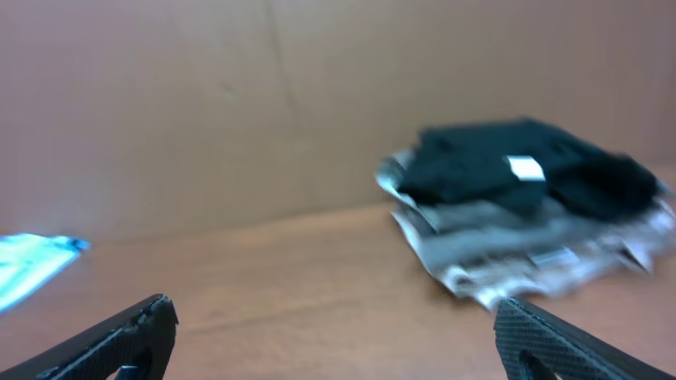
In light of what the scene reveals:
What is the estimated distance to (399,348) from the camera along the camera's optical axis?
328 mm

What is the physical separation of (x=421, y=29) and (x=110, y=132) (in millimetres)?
575

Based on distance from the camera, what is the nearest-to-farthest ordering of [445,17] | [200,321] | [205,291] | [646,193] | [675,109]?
1. [646,193]
2. [200,321]
3. [205,291]
4. [445,17]
5. [675,109]

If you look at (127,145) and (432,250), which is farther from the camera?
(127,145)

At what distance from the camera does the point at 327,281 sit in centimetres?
45.3

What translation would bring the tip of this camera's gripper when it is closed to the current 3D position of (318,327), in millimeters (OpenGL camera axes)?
(-18, -119, -282)

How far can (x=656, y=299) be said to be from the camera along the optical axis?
323mm

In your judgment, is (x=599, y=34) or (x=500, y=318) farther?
(x=599, y=34)

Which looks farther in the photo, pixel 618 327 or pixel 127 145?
pixel 127 145

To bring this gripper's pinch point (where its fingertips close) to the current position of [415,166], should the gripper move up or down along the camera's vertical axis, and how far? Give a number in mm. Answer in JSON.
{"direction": "up", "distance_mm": 61}

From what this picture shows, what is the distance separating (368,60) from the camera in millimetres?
560

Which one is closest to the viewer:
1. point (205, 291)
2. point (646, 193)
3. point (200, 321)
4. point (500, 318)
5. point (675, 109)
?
point (500, 318)

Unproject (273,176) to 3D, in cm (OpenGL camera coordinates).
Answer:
(-11.6, 2.2, -64.2)

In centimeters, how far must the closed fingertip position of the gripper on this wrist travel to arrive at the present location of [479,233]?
30.6

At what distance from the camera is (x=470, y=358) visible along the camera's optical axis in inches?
11.96

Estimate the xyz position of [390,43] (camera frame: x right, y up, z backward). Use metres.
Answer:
(0.089, 0.233, -0.549)

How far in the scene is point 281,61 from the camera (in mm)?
565

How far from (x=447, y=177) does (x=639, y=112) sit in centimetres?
46.0

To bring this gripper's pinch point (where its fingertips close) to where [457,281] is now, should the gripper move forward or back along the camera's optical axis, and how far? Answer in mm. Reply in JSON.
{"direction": "forward", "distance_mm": 258}

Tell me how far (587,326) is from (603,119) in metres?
0.434

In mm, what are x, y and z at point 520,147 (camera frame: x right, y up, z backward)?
(222, 49, -409)

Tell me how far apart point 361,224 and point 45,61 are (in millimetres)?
606

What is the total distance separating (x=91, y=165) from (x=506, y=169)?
71.1cm

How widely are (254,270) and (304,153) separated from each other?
0.227m

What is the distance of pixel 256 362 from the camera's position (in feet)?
1.142

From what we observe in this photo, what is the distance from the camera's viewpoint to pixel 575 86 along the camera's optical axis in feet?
1.848

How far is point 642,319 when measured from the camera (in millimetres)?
307
